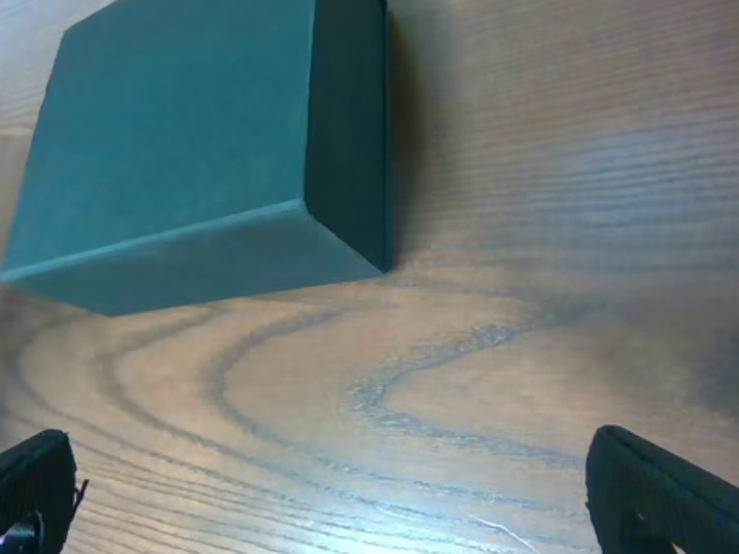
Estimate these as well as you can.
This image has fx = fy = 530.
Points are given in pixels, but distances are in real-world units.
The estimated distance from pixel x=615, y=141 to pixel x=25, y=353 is 0.413 m.
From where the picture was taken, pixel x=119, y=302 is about 0.311 m away.
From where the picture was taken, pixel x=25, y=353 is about 0.378 m away.
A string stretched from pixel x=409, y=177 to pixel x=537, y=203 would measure 0.068 m.
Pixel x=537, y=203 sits 0.247 m from the camera.
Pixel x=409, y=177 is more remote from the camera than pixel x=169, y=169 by 0.047 m.
